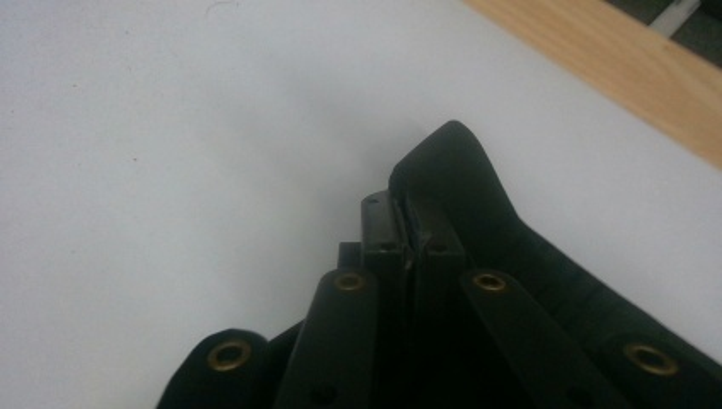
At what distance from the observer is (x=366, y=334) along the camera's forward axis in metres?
0.060

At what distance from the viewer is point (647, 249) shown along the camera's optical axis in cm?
14.0

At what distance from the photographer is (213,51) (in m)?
0.160

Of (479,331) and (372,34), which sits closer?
(479,331)

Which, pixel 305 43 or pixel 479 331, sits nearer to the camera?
pixel 479 331

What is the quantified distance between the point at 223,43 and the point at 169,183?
7.0cm

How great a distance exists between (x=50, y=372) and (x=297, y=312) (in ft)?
0.236

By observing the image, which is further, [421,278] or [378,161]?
[378,161]

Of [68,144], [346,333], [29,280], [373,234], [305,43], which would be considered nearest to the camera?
[346,333]

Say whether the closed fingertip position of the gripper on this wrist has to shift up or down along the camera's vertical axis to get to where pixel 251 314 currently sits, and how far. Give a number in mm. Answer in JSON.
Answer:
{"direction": "down", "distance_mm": 27}

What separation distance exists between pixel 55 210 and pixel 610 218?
20.4 centimetres

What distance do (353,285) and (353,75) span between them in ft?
0.371

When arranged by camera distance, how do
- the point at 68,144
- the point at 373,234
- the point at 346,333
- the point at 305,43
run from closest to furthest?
1. the point at 346,333
2. the point at 373,234
3. the point at 68,144
4. the point at 305,43

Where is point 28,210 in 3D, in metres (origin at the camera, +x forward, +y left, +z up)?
(0.125, 0.113, -0.002)

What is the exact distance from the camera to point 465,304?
2.78 inches

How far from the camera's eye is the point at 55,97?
144 millimetres

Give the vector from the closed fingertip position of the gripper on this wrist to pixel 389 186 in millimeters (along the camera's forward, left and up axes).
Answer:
(14, -1, 15)

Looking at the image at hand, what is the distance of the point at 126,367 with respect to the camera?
0.356 feet

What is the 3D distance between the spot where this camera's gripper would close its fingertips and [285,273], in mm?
39

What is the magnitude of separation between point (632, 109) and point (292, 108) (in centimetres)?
18.0

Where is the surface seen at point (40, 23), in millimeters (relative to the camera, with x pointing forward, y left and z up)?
(158, 137, 78)

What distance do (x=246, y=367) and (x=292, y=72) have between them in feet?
0.432

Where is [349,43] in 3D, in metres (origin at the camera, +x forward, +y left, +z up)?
(0.168, 0.004, 0.074)

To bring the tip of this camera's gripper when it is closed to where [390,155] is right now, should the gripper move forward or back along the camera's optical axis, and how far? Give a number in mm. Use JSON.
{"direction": "forward", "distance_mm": 34}

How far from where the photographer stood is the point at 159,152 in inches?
5.45

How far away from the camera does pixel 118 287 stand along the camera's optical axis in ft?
0.386

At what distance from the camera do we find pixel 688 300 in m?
0.134
